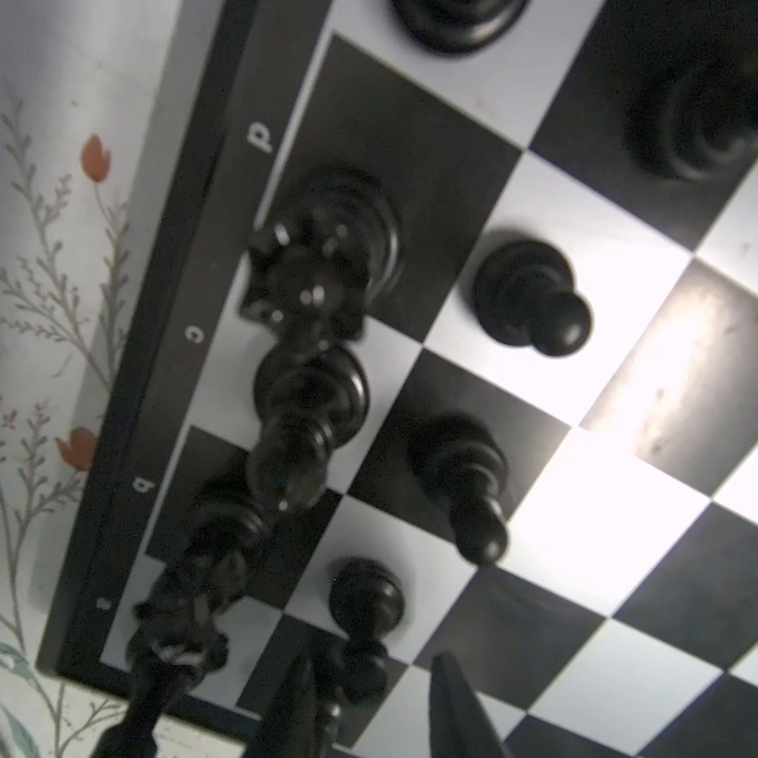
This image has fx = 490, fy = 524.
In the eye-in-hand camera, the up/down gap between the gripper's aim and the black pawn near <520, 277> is 7 cm up.
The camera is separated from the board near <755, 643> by 11 cm.
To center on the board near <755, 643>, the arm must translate right.
